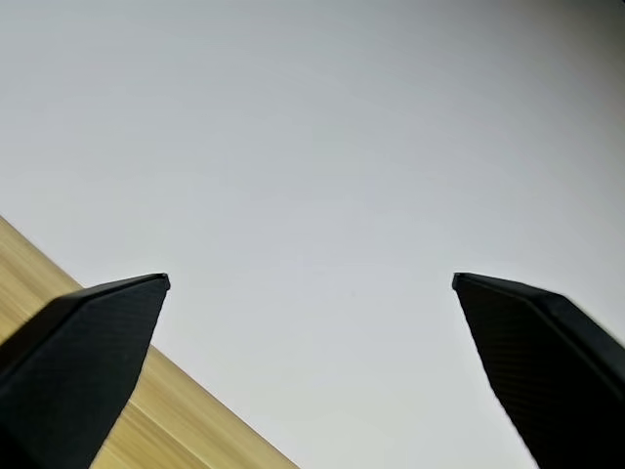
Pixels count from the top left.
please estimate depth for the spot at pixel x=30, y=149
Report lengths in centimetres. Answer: Roughly 69.7 centimetres.
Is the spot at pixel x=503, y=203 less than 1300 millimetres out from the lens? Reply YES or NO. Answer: YES.
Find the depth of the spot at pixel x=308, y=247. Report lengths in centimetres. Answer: Roughly 69.1 centimetres.
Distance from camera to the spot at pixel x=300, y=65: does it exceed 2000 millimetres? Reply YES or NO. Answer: NO.
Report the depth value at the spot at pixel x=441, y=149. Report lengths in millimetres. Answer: Roughly 725 millimetres.
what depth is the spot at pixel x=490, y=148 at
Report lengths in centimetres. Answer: Roughly 72.9 centimetres.
